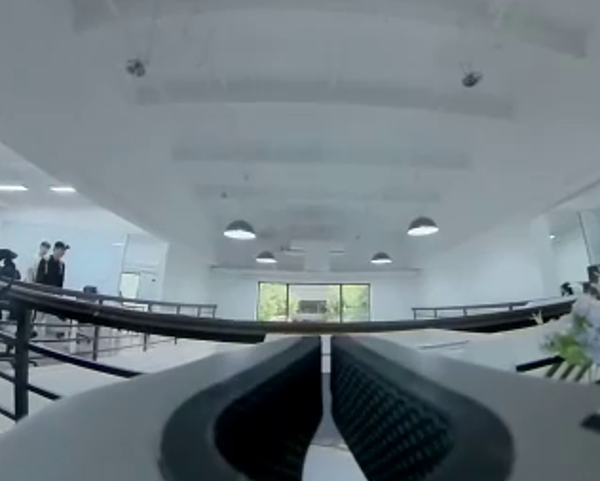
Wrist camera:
Q1. Farther one, pixel (x=299, y=75) or pixel (x=481, y=166)?
A1. pixel (x=481, y=166)

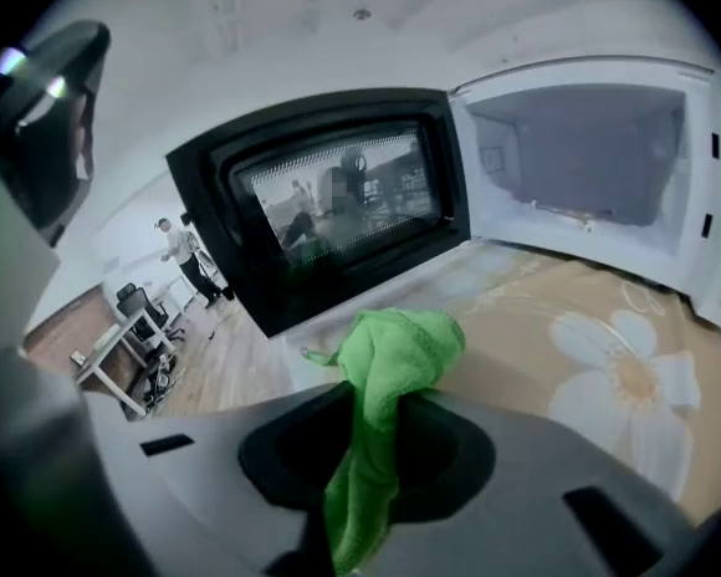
Q2. Farther one, pixel (x=226, y=388) or pixel (x=213, y=313)?
A2. pixel (x=213, y=313)

